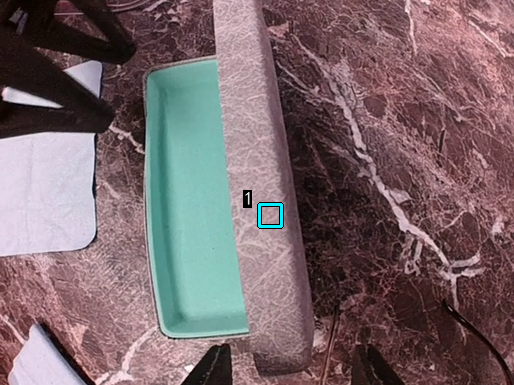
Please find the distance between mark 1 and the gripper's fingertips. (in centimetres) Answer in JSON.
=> {"result_cm": 4.7}
